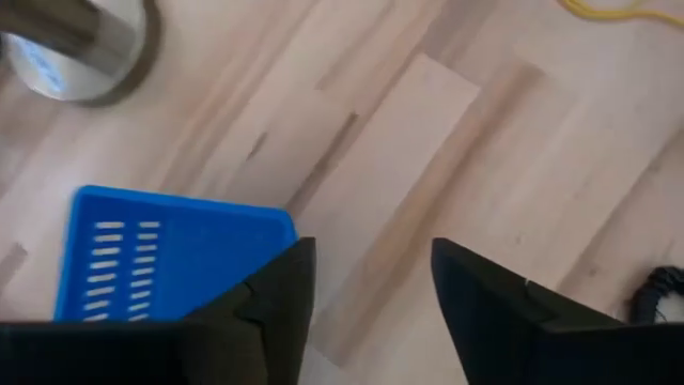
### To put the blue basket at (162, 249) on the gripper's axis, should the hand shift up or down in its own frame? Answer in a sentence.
Move the gripper down.

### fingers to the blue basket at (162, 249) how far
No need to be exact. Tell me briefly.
Around 16 centimeters to the blue basket.

